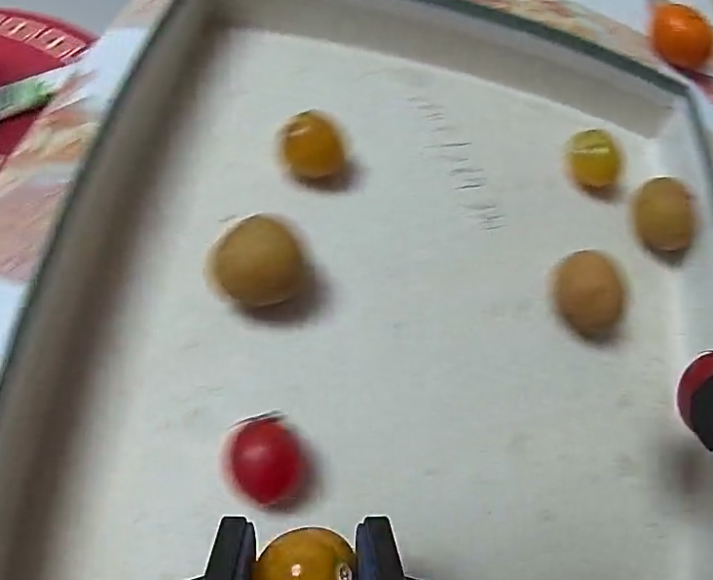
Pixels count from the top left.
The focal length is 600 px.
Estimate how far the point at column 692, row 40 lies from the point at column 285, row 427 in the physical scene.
Roughly 11.5 inches in a straight line.

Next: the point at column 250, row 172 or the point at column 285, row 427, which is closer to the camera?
Pretty sure it's the point at column 285, row 427.

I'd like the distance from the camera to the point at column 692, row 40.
Estimated at 10.6 inches.

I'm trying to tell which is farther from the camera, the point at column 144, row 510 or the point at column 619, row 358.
The point at column 619, row 358 sits farther back.

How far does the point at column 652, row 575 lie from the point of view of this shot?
Close to 6.1 inches.

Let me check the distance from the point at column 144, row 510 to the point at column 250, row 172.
Just about 4.4 inches.

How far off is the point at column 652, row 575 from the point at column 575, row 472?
Somewhere around 1.7 inches.

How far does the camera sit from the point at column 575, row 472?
That's 6.6 inches.

